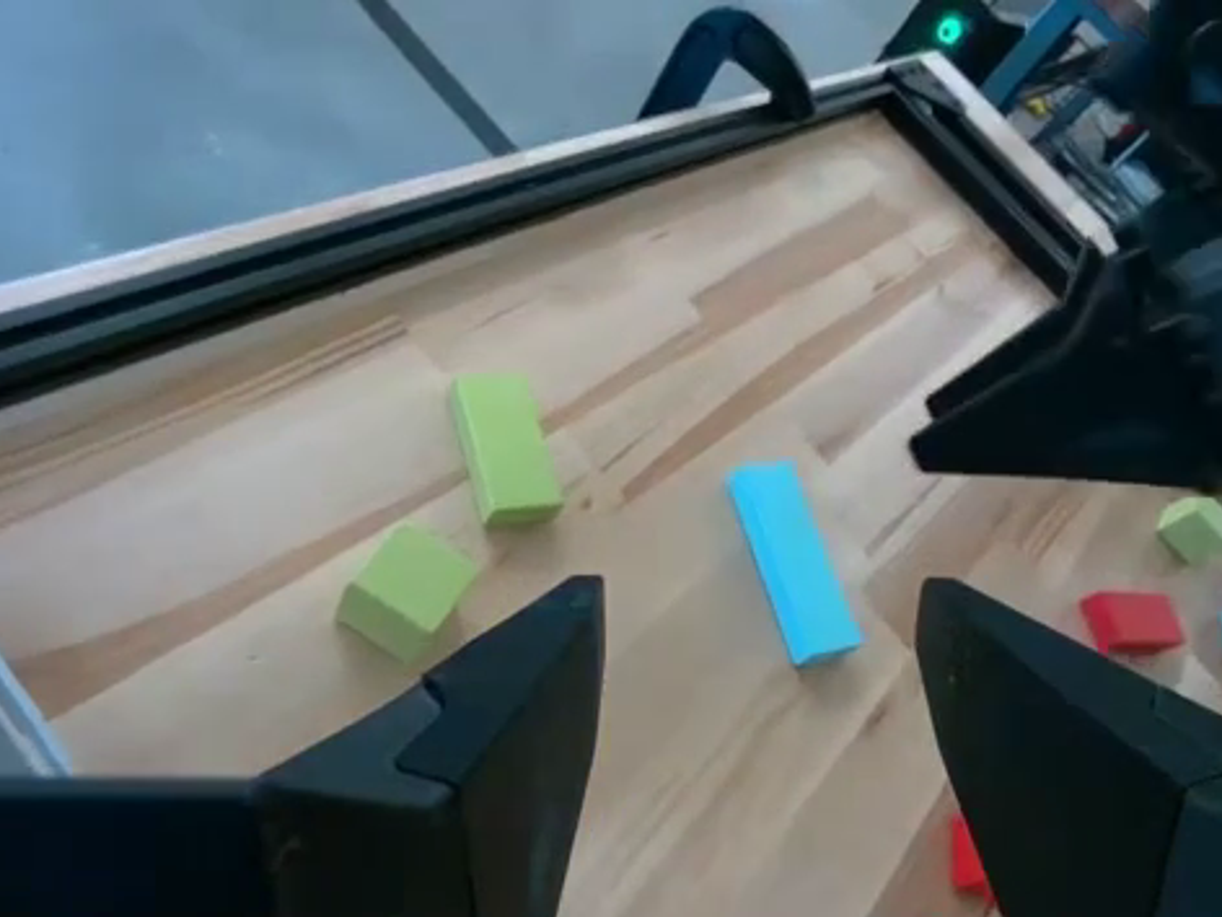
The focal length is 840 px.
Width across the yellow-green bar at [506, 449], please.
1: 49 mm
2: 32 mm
2
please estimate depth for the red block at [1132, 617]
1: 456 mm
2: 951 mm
1
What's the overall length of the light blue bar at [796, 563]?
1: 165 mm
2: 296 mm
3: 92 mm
3
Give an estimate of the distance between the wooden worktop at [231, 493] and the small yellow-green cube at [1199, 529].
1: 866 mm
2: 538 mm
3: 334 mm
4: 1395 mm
2
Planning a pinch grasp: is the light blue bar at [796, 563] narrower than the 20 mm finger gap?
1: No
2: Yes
1
